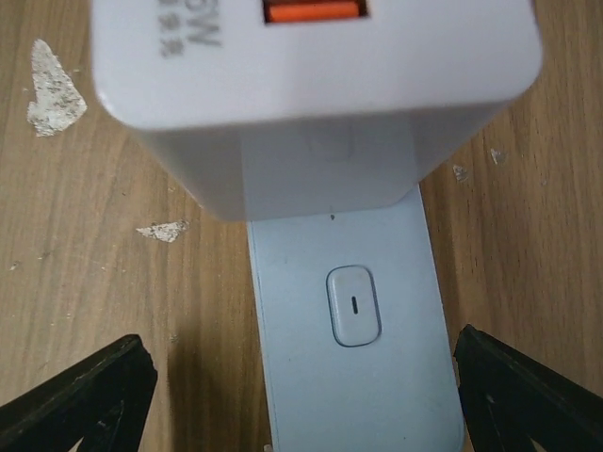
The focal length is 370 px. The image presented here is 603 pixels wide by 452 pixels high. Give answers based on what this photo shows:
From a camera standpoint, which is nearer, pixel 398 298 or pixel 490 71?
pixel 490 71

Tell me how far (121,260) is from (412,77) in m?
0.10

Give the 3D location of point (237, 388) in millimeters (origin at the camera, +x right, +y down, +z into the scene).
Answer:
(-19, 47, 106)

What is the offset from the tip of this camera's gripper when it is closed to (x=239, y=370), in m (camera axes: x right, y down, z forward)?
(-0.019, 0.009, 0.011)

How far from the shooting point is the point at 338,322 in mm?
83

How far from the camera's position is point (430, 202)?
119mm

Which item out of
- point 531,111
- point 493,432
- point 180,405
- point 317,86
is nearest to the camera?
point 317,86

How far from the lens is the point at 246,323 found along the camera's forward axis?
0.359 ft

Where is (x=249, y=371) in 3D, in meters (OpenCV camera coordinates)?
(-0.016, 0.042, 0.107)

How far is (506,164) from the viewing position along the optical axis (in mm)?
123

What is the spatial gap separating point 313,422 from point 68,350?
0.07 meters

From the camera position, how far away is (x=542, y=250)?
11.9cm

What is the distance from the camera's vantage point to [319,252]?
8.7cm

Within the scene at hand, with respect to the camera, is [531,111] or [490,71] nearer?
[490,71]

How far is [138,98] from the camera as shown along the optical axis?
0.04 meters

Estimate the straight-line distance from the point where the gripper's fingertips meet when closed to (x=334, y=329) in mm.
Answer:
17

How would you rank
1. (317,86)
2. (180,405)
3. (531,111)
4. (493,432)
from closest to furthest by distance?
(317,86) → (493,432) → (180,405) → (531,111)

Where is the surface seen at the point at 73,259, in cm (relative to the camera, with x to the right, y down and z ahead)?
(-6.9, 1.0, 11.0)

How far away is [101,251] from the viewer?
111mm

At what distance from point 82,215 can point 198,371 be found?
5.9cm

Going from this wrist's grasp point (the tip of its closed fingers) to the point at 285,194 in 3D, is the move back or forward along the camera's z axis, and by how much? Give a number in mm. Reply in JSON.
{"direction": "back", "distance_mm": 27}

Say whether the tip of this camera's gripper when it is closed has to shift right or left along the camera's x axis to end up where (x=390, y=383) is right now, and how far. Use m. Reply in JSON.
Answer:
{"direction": "right", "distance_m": 0.019}

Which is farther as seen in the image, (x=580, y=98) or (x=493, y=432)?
(x=580, y=98)

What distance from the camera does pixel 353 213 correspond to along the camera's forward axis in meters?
0.09

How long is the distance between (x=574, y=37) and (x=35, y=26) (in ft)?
0.62

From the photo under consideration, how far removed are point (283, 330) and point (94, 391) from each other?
3.9 cm

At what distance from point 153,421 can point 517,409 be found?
0.09 meters
